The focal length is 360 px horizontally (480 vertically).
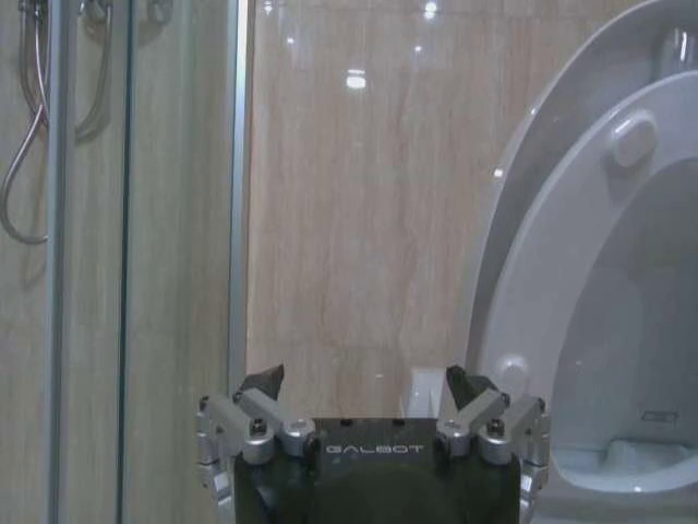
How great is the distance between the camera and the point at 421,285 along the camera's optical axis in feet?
2.718

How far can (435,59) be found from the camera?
0.823 metres

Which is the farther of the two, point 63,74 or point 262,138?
point 262,138

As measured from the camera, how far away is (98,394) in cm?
43.4

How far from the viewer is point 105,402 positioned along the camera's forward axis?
1.445ft

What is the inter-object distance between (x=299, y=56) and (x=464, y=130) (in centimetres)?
41.4

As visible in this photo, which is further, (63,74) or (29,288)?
(29,288)

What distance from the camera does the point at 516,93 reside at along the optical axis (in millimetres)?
816

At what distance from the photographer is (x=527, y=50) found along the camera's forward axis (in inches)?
31.99

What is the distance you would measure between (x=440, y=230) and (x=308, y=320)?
350mm

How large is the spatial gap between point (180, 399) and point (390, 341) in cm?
44.8

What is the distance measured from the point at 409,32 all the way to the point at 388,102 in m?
0.133

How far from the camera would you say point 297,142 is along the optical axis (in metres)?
0.844

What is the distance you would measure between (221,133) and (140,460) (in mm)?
486

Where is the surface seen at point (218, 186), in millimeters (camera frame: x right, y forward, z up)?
(-281, 743, 123)

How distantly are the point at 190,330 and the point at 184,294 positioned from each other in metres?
0.068

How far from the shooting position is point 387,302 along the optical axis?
828mm

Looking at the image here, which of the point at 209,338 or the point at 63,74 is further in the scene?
the point at 209,338

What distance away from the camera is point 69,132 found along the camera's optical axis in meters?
0.378

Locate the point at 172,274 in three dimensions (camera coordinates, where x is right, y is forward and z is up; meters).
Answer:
(-0.297, 0.583, -0.014)

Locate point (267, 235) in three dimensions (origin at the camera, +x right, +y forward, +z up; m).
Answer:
(-0.202, 0.850, 0.052)
